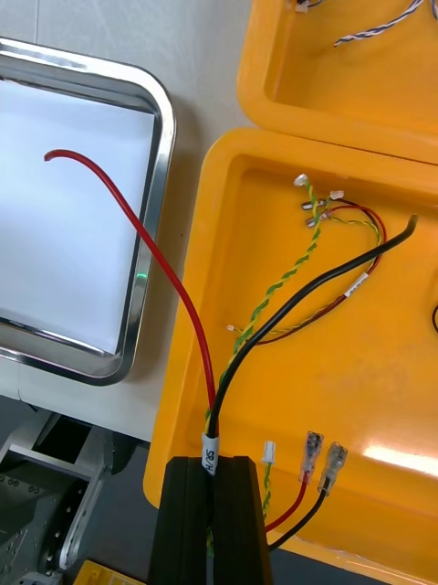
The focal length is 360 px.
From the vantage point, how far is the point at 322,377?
31.6cm

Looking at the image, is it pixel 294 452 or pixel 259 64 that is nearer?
pixel 259 64

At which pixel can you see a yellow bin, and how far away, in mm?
[366, 366], 307 mm

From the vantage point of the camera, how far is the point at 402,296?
0.936ft

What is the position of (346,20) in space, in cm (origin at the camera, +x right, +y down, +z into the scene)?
(9.1, -18.4, 24.1)

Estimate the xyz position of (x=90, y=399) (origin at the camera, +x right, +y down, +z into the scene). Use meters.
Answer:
(-0.125, 0.111, 0.372)

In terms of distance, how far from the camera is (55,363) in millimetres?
323

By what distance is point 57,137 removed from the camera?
0.294 m

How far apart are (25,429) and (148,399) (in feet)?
1.462

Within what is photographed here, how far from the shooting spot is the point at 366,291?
28.9 centimetres

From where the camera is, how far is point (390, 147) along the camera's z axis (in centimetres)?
20.3

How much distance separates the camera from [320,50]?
0.816 ft

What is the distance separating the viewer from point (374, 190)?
245 mm

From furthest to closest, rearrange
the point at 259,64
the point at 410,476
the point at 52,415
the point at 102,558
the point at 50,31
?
the point at 102,558, the point at 52,415, the point at 410,476, the point at 50,31, the point at 259,64

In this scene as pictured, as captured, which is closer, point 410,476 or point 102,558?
point 410,476

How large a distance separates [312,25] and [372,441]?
33.9cm

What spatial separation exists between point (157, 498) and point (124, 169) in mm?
275

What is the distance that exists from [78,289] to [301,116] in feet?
0.769
